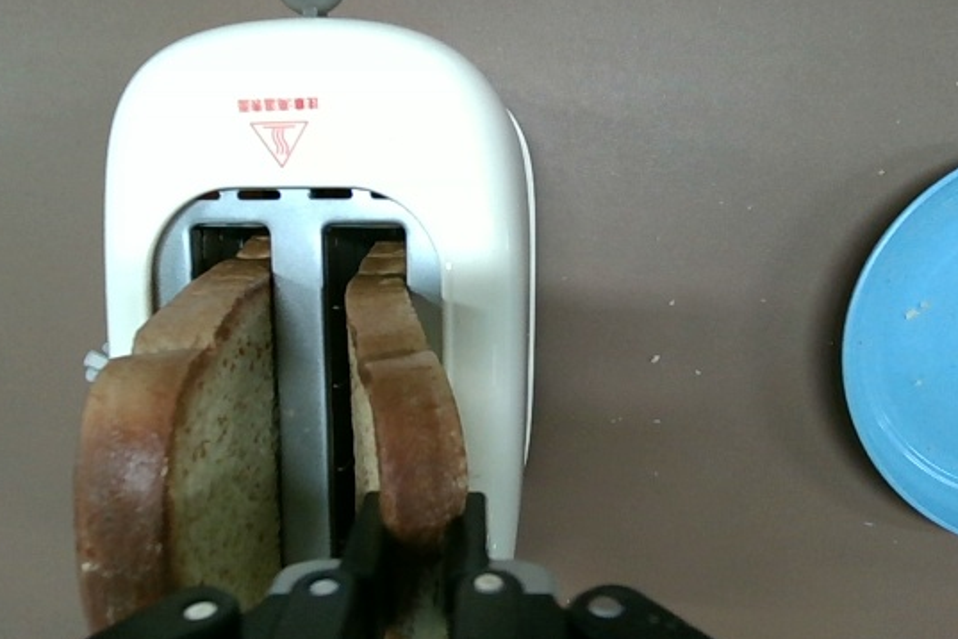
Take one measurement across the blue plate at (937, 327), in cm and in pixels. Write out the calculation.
True size ≈ 16.4 cm
Edges: (936, 184), (936, 520)
Size in the image = 520 - 184 = 336 px
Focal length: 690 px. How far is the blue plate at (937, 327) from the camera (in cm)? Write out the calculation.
Depth = focal length × true size / size in the image = 690 × 16.4 / 336 = 33.7 cm
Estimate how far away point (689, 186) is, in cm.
34.5
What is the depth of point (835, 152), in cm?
33.7
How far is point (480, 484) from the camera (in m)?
0.207
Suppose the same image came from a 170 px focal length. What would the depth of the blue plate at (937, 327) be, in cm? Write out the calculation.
Depth = focal length × true size / size in the image = 170 × 16.4 / 336 = 8.3 cm
